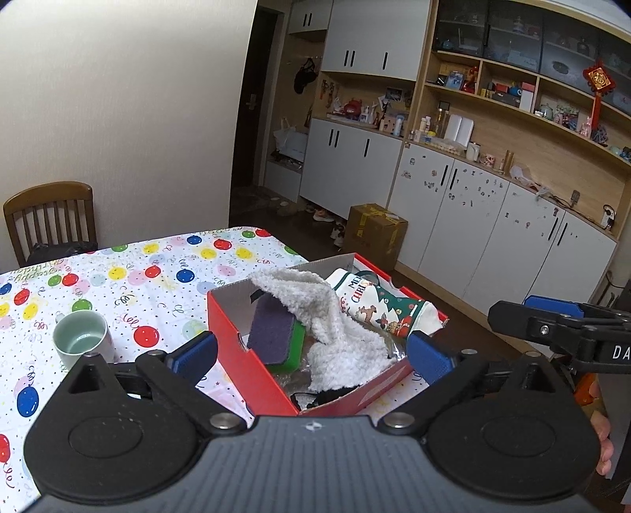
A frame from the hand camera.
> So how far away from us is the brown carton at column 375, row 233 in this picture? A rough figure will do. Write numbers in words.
seventy-nine inches
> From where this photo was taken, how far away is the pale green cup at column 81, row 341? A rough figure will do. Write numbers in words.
thirteen inches
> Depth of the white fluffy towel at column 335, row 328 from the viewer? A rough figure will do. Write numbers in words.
thirteen inches
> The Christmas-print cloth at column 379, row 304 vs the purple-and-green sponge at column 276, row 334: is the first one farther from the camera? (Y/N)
Y
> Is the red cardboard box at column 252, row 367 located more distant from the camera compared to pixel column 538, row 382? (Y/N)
Y
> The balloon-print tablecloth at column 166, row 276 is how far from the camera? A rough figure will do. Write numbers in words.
twenty-one inches
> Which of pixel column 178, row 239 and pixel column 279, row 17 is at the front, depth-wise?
pixel column 178, row 239
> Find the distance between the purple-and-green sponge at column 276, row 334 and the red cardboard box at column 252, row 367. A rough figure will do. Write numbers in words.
two inches
